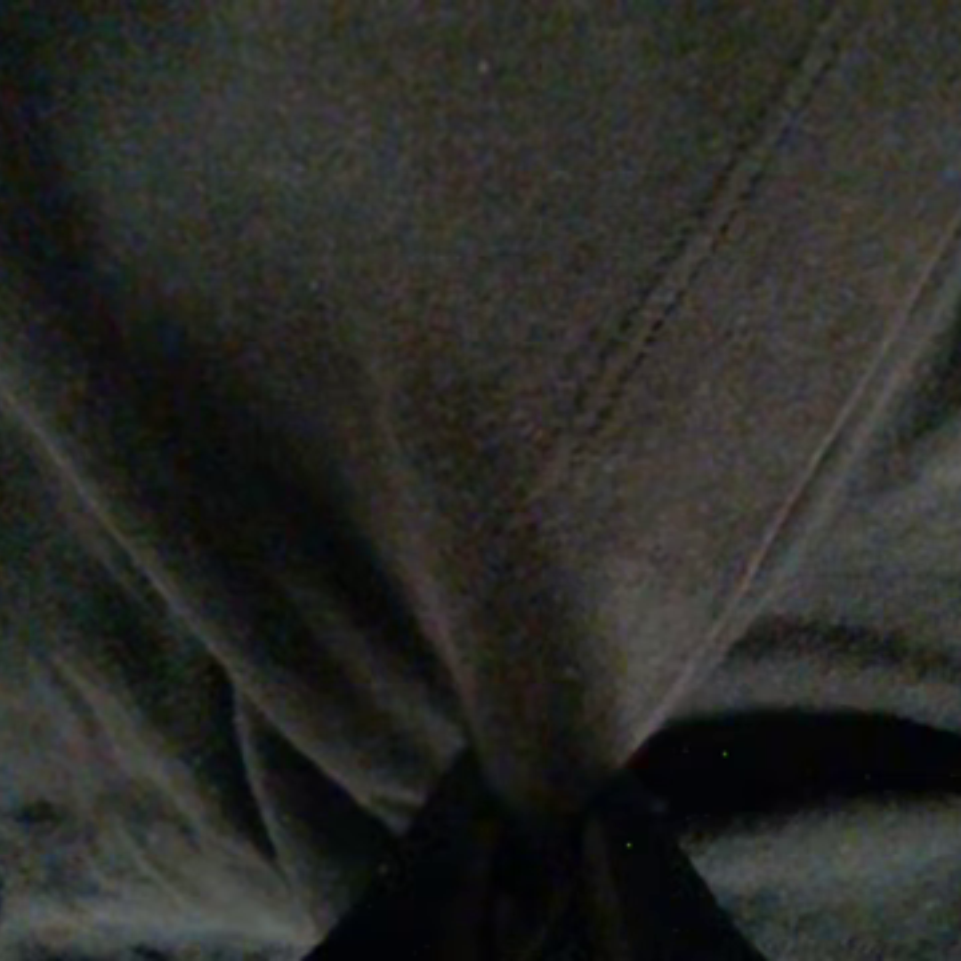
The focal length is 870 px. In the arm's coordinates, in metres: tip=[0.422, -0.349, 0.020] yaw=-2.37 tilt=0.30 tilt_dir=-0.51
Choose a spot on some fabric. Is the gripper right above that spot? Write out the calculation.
Fabric: pixel (537, 479)
Spot straight below the gripper: (537, 769)
Error right in the image ≈ -0.001 m
Error up in the image ≈ 0.033 m
Image right, in the arm's axes = (cos(yaw), sin(yaw)) = (cos(-2.37), sin(-2.37)) = (-0.717, -0.697)
Image up, in the arm's axes = (-sin(yaw), cos(yaw)) = (0.697, -0.717)
Move = error right × image right + error up × image up = -0.001 × (-0.717, -0.697) + 0.033 × (0.697, -0.717) = (0.024, -0.023) m
New position = tip + move = (0.422, -0.349) + (0.024, -0.023) = (0.446, -0.372) m
Length of the move = √(0.024² + (-0.023)²) = 0.033 m
Lined up (within 0.02 m)? 0.033 ≥ 0.02, so no
